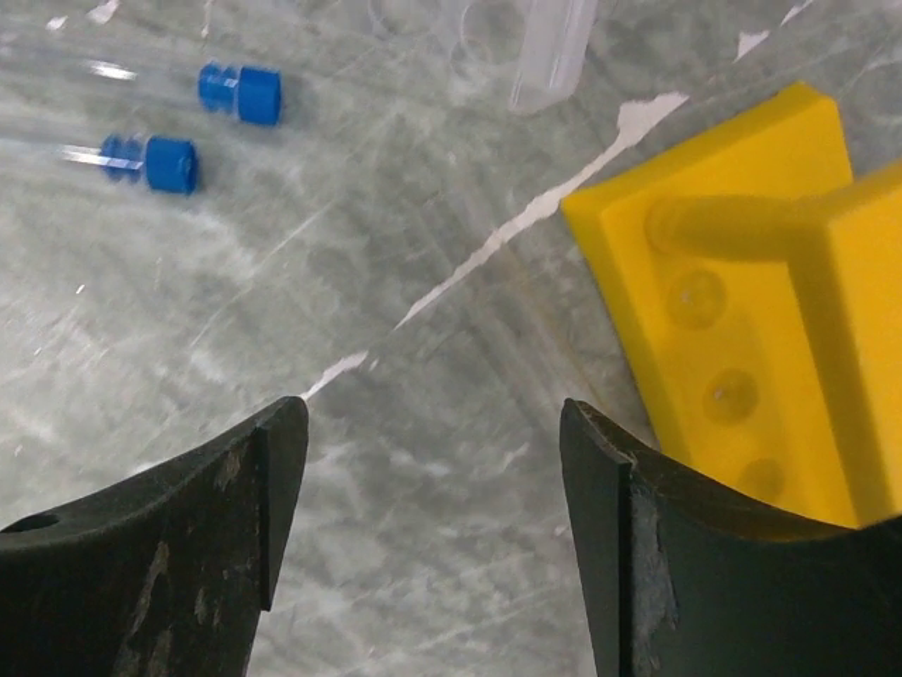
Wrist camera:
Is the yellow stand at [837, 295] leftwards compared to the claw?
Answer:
No
